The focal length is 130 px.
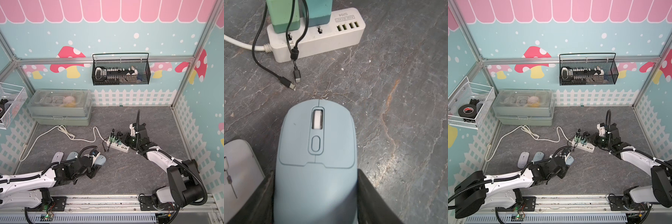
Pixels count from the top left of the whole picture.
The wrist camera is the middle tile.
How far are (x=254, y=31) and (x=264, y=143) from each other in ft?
0.632

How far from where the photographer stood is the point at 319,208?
0.243 feet

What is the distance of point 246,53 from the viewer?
18.9cm

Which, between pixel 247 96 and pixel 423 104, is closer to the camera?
pixel 247 96

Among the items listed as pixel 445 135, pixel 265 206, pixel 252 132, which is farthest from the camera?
pixel 445 135

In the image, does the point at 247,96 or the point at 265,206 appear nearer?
the point at 265,206

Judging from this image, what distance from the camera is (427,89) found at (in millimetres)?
235

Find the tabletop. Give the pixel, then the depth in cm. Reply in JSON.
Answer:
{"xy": [405, 116], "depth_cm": 21.1}

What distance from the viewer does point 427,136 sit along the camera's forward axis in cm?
20.8

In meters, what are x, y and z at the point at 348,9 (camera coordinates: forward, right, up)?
(0.215, 0.019, 0.163)

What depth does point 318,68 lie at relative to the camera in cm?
20.7

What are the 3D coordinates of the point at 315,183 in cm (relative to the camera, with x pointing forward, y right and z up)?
(7.8, -1.4, -4.2)

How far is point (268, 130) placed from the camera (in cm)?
16.2

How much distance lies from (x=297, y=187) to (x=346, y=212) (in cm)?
3.3

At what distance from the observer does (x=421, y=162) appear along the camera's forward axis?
19.4 centimetres

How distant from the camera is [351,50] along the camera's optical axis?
0.755ft

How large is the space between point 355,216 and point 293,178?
45 mm

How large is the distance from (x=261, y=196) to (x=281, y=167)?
0.77 inches
